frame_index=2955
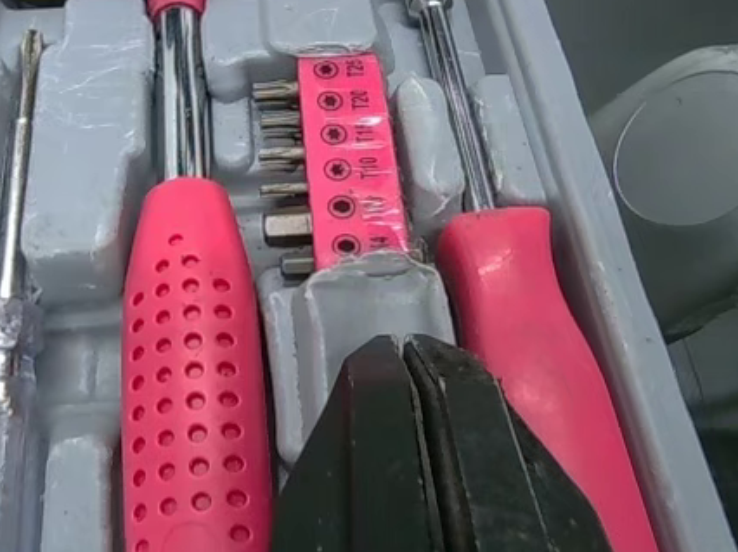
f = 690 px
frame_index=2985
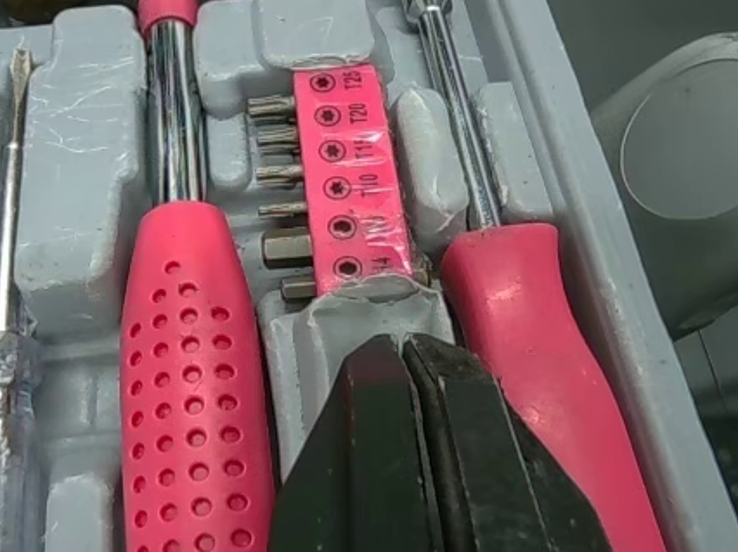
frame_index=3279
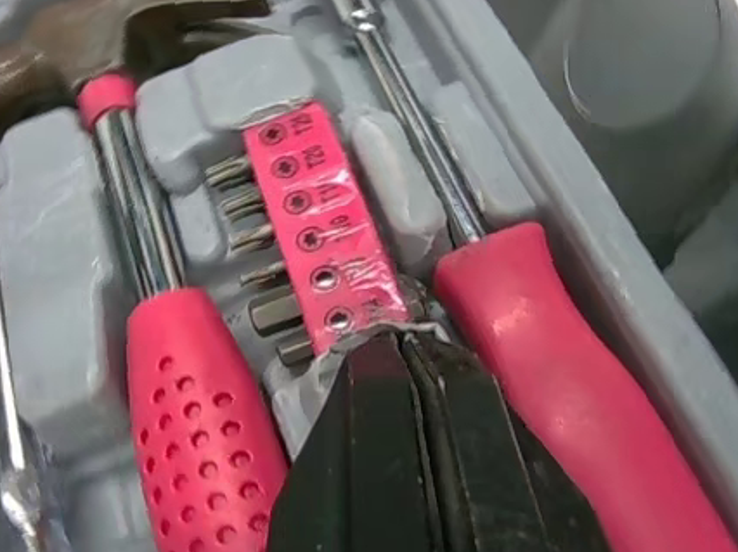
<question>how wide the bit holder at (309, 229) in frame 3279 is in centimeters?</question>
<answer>1.4 cm</answer>
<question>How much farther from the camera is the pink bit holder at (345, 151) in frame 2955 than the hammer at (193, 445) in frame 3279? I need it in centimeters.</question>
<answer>2.8 cm</answer>
